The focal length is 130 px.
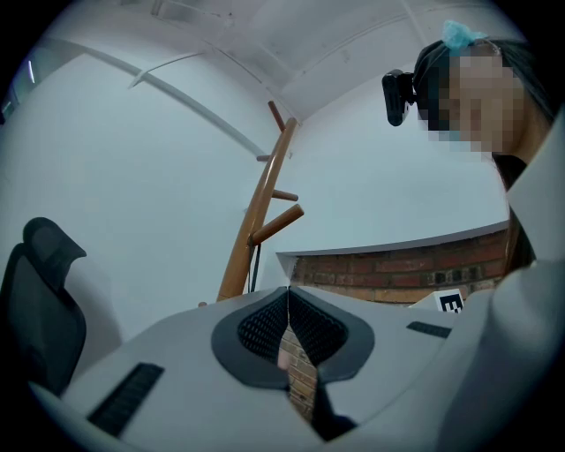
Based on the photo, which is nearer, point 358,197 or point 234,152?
point 358,197

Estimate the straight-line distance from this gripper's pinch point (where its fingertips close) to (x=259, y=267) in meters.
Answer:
0.61

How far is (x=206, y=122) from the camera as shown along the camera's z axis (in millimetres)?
694

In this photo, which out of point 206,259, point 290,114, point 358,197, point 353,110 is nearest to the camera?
point 358,197

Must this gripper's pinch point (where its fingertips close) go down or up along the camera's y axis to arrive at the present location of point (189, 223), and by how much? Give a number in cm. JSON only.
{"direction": "up", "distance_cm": 5.5}

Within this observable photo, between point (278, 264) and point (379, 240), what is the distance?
0.52 metres

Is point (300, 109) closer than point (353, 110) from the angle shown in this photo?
No

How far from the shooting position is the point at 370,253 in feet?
1.64

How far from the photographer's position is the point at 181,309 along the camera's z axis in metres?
0.47

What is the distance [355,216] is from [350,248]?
131 mm

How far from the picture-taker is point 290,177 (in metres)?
1.02

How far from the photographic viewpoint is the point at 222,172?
746 millimetres

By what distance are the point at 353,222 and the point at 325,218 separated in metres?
0.14

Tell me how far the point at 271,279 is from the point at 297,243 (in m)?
0.24

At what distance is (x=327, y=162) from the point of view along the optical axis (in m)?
0.76

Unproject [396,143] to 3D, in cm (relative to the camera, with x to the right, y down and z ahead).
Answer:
(54.1, -38.5, 46.0)

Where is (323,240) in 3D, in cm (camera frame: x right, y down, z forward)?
(17.5, 7.1, 55.8)

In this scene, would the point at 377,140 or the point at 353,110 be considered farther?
the point at 353,110

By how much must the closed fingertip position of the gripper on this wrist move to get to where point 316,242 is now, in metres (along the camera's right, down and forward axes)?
(0.142, 0.028, 0.471)

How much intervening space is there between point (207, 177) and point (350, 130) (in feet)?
3.16

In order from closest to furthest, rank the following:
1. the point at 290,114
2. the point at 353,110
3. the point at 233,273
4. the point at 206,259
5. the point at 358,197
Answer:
the point at 233,273 → the point at 358,197 → the point at 206,259 → the point at 353,110 → the point at 290,114

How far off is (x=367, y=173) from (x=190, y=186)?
87.8 centimetres

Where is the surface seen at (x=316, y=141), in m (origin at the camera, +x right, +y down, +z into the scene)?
(0.277, -0.683, 0.981)

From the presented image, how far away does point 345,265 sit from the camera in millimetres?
561

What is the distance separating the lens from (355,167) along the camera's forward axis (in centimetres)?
59.4

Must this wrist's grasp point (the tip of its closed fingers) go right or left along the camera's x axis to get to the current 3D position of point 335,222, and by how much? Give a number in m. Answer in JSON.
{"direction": "right", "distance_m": 0.218}

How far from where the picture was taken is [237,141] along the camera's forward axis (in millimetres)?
850
